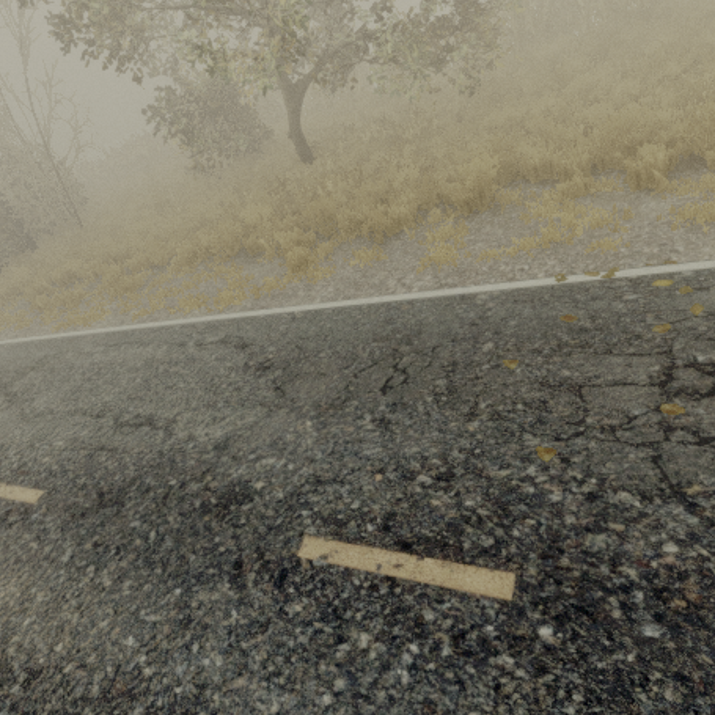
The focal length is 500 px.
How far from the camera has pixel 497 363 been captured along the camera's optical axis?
15.8ft

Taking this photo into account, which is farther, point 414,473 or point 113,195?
point 113,195

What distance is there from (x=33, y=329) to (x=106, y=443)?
7.15m

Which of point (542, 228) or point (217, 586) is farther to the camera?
point (542, 228)

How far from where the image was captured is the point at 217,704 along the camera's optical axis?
9.88 ft

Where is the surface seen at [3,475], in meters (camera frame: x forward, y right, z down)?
(5.86, -4.46, 1.48)

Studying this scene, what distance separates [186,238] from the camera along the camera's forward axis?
12302mm

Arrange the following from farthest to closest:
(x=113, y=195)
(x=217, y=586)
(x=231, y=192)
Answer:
(x=113, y=195), (x=231, y=192), (x=217, y=586)

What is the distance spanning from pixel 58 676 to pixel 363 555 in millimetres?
2442

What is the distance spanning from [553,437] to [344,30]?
15204 millimetres

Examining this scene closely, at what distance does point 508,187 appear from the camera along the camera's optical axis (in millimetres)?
8003

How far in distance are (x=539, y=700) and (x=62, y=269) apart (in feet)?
47.3

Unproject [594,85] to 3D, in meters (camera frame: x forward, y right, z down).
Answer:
(10.80, 4.69, -5.46)

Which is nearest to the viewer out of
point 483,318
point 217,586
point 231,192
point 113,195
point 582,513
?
point 582,513

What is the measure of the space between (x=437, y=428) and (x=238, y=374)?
2.80 metres

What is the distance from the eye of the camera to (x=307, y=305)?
282 inches

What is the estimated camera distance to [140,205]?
683 inches

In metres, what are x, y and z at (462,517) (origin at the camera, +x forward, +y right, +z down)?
(3.57, 0.71, 1.12)

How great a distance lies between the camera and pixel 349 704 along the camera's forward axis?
2826 mm

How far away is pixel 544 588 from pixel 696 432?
1.55 metres

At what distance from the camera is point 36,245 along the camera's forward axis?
17.3 metres

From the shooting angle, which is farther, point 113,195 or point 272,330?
point 113,195

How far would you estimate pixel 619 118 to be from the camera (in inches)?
298
